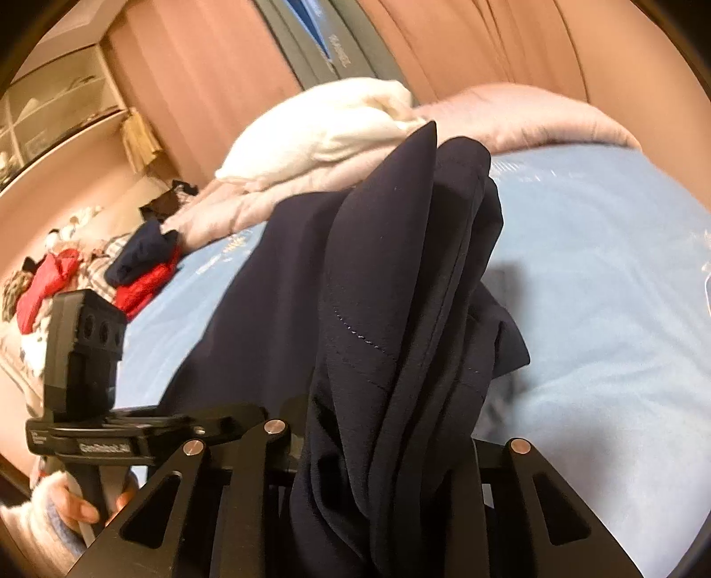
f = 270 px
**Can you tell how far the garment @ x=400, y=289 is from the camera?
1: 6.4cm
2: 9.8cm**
1

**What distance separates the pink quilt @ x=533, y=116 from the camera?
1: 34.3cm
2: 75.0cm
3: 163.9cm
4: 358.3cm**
1

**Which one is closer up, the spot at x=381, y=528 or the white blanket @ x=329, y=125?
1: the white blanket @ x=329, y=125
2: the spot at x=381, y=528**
2

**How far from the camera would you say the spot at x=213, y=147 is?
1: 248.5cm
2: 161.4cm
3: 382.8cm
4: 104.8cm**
4

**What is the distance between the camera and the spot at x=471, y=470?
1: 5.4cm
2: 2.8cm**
1

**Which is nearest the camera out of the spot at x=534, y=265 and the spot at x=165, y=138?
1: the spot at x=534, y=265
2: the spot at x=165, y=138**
1

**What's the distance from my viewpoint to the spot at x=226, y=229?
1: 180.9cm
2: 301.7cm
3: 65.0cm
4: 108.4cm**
3

